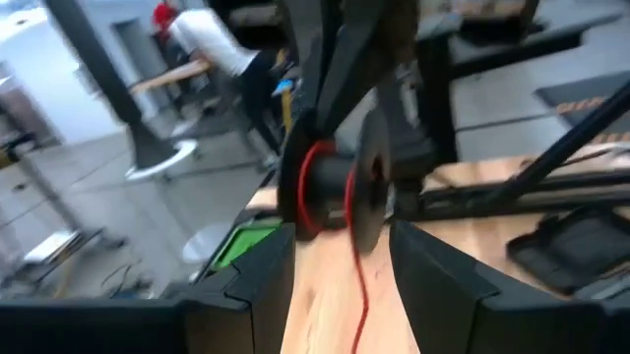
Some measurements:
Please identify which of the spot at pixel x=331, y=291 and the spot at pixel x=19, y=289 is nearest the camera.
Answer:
spot at pixel x=331, y=291
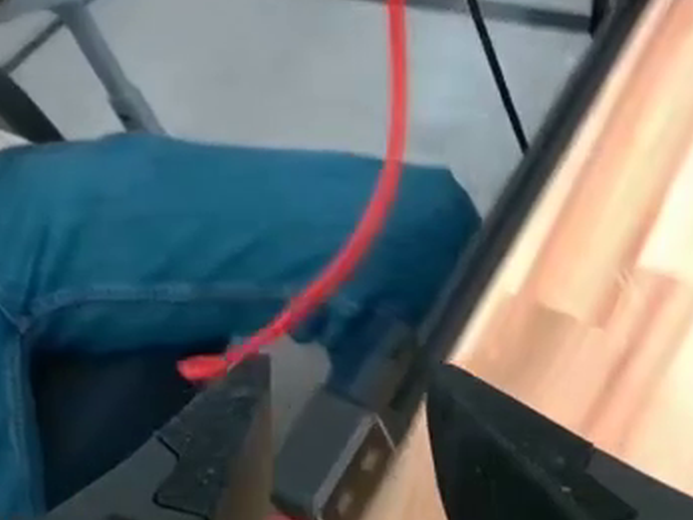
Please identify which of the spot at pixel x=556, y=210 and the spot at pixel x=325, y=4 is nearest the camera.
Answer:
spot at pixel x=556, y=210
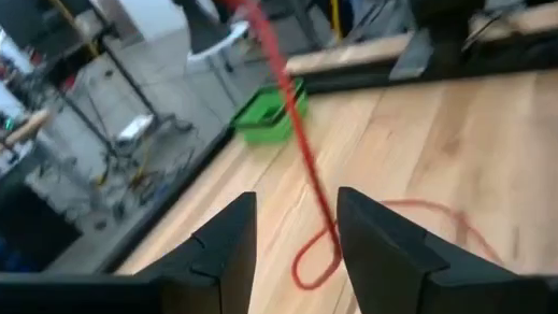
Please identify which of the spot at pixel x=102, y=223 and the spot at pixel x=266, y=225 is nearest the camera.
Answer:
spot at pixel x=266, y=225
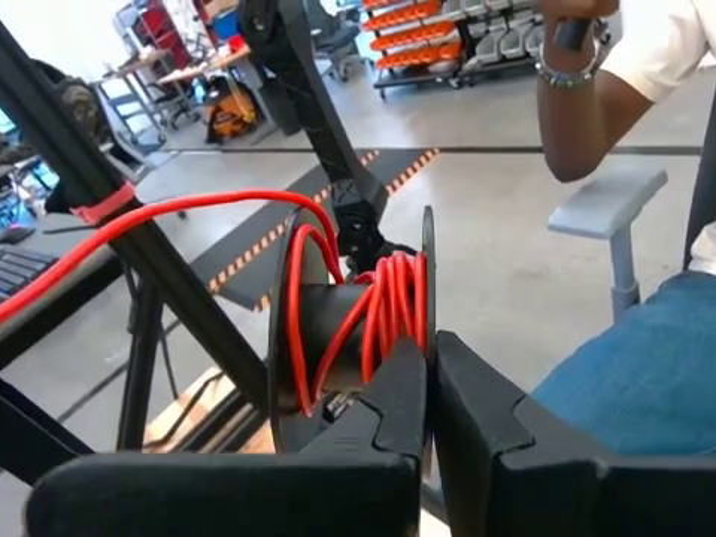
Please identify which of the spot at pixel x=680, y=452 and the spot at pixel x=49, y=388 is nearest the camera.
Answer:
spot at pixel x=680, y=452
